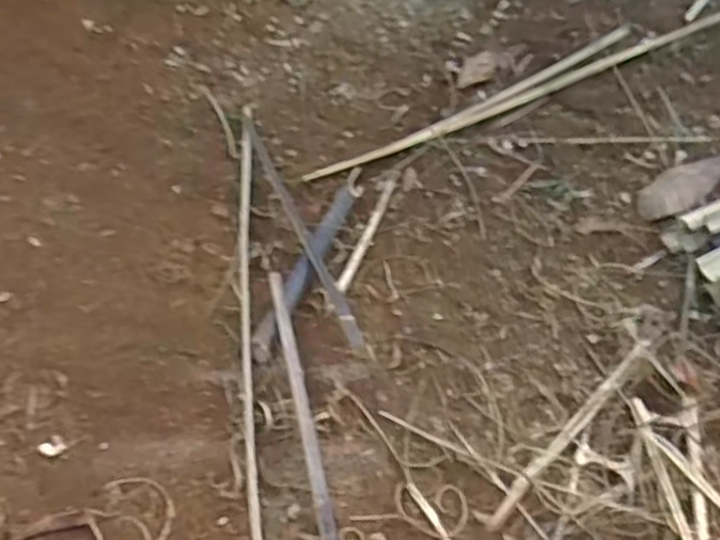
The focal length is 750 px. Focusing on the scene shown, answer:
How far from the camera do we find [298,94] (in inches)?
48.65

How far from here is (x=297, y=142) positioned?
3.833ft

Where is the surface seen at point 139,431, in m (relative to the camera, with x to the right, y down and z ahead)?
(-0.264, 0.193, 0.896)

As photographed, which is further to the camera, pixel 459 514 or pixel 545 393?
pixel 545 393

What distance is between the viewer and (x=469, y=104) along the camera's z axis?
1204mm

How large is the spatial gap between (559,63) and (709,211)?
38.7 cm

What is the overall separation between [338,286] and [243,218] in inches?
7.25

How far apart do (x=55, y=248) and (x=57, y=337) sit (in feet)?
0.481

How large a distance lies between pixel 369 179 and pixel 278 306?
0.860 feet

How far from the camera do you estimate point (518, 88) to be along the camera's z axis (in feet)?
4.030

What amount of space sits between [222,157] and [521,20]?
0.598 meters

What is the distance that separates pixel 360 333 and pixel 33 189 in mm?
566

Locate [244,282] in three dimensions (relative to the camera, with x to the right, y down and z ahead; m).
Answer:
(-0.155, 0.016, 1.001)

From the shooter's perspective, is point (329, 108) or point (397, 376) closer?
point (397, 376)

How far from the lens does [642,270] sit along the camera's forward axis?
1004 mm

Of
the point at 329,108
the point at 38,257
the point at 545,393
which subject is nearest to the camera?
the point at 545,393

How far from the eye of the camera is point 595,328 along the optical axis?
950 millimetres

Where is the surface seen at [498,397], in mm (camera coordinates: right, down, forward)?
(166, 154, 902)

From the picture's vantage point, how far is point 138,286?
1.013 m

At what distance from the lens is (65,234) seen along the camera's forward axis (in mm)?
1062

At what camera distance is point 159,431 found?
0.896 m

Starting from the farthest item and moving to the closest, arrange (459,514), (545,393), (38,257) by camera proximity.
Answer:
1. (38,257)
2. (545,393)
3. (459,514)
